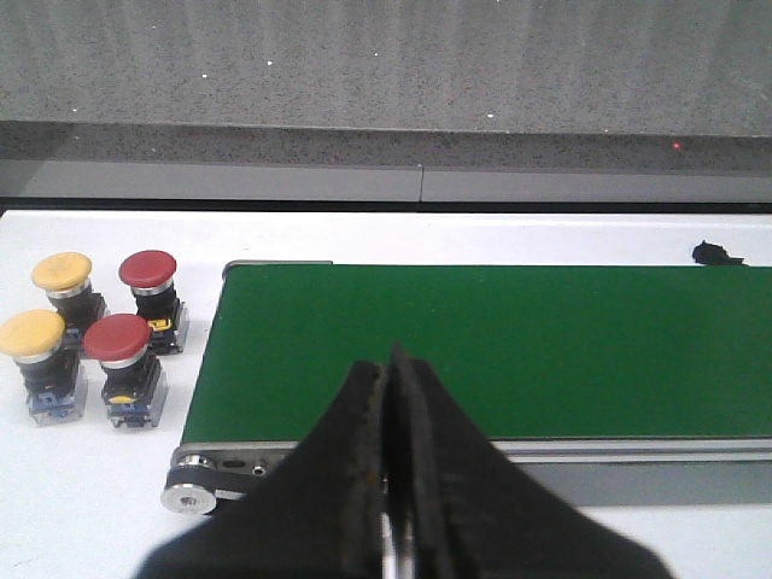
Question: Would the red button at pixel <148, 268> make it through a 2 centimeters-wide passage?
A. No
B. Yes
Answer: A

